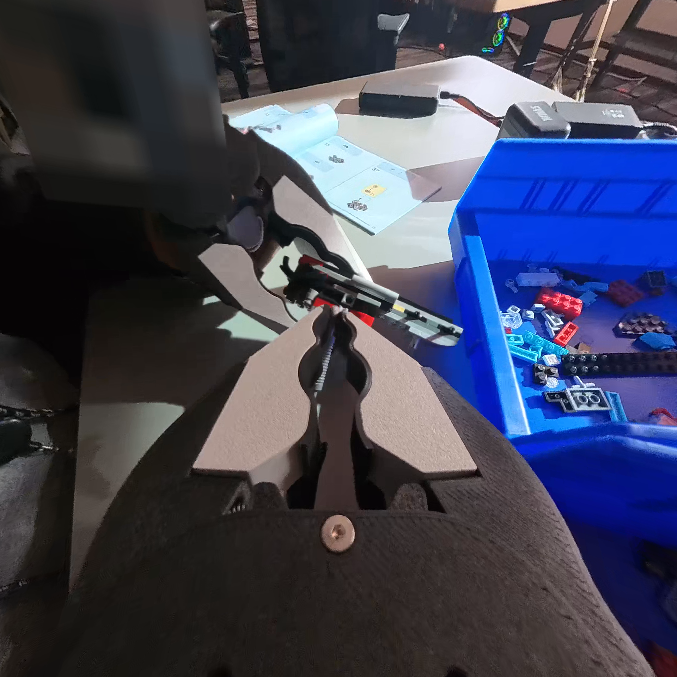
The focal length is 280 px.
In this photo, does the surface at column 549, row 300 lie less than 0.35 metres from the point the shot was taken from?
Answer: yep
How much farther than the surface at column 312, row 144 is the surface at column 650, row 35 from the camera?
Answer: 1.686 metres
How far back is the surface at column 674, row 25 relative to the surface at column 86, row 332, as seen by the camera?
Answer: 1.864 metres
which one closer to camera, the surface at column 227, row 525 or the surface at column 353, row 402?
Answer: the surface at column 227, row 525
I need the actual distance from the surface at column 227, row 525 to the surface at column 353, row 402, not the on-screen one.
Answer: 0.166 metres
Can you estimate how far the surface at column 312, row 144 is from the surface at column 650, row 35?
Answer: 3.485 metres
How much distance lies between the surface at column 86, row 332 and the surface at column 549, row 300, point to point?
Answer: 0.404 metres
